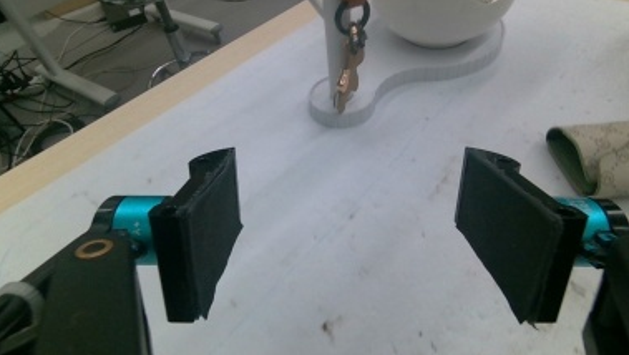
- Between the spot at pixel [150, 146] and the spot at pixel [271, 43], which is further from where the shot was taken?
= spot at pixel [271, 43]
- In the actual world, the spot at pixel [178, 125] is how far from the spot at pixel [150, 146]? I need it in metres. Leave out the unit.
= 0.032
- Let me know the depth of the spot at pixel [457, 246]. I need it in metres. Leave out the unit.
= 0.229
